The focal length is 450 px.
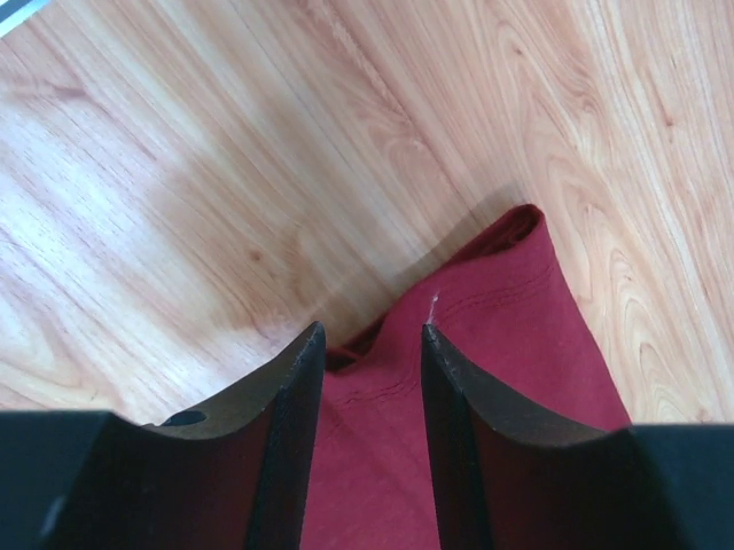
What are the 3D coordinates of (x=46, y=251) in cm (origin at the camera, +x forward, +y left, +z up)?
(12.9, 9.6, 0.8)

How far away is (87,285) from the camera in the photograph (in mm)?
136

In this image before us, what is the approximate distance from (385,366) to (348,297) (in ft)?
0.10

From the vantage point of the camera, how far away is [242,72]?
0.13m

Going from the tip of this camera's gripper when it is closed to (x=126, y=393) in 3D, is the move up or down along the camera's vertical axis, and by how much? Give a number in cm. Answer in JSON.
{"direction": "down", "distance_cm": 1.8}

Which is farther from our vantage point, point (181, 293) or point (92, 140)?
point (181, 293)

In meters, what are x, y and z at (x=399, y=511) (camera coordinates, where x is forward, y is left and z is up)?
(0.204, -0.011, -0.107)

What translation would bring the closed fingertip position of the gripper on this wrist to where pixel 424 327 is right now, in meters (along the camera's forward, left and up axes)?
(0.003, -0.018, 0.004)

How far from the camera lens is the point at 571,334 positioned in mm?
204

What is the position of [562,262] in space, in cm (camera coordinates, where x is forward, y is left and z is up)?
(19.8, -8.3, 0.7)

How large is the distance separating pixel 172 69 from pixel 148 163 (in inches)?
1.09

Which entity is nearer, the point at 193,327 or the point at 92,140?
the point at 92,140

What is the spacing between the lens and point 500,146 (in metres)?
0.17

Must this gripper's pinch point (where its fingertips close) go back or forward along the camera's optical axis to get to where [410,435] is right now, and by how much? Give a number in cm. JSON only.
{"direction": "forward", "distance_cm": 4.1}

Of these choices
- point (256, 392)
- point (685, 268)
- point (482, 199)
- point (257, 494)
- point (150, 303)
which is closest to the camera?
point (257, 494)

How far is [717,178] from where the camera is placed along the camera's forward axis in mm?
216

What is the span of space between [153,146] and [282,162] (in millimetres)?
38

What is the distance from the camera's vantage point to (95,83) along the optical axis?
0.399ft

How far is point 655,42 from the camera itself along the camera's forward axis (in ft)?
0.59

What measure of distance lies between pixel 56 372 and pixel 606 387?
0.778 feet

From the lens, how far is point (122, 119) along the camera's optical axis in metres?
0.13

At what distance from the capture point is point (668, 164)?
0.662ft

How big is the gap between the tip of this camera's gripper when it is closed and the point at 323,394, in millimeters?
35

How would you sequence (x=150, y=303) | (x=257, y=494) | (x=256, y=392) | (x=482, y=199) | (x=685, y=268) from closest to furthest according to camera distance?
(x=257, y=494), (x=256, y=392), (x=150, y=303), (x=482, y=199), (x=685, y=268)

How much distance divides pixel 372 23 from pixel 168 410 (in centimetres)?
14.7

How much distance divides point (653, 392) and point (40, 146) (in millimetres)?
296

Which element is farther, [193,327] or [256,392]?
[193,327]
